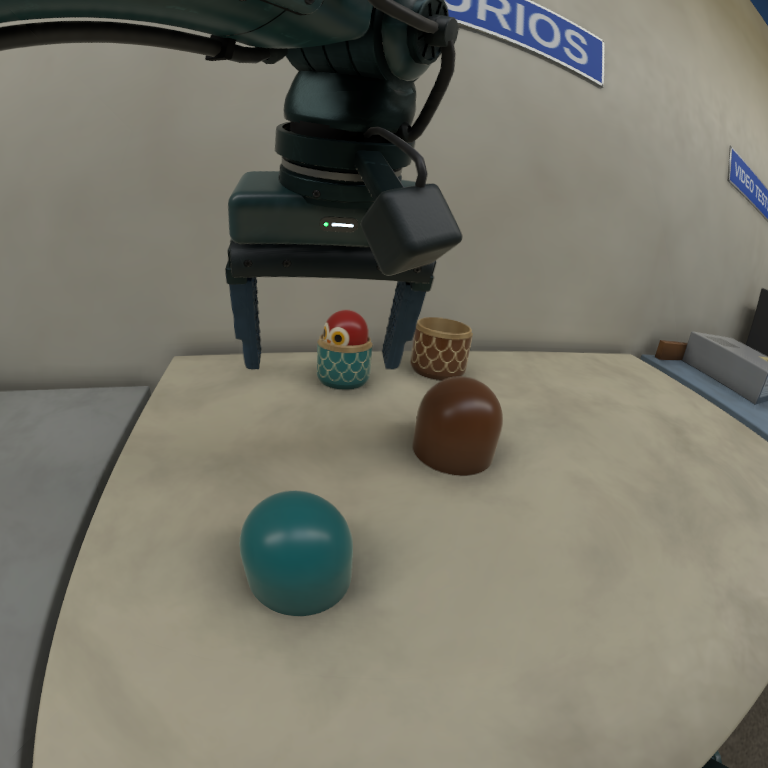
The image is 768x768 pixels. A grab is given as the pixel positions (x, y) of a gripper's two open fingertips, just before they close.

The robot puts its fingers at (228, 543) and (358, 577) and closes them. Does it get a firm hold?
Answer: Yes

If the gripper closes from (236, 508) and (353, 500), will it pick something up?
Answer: No

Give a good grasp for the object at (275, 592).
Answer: [[225, 552], [370, 544]]

